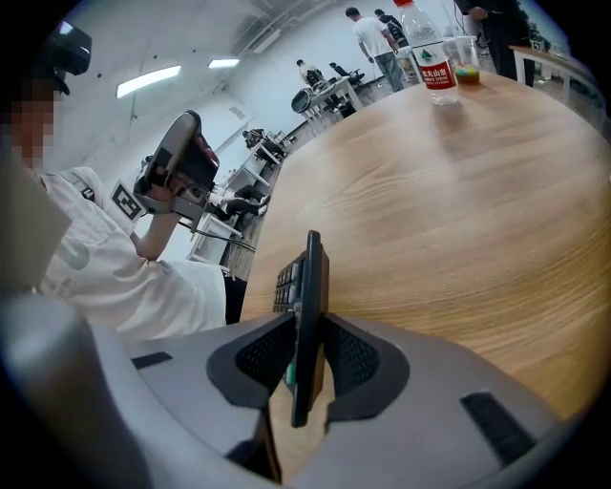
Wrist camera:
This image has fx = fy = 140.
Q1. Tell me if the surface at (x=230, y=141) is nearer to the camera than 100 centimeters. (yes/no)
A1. no

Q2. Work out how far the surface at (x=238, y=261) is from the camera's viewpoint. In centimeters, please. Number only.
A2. 215.9

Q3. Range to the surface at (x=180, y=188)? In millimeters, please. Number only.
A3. 178

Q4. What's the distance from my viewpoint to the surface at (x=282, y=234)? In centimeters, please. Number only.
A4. 29.0

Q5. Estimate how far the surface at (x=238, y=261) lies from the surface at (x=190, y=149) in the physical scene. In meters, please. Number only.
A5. 2.251

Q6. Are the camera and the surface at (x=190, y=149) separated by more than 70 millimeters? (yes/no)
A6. yes

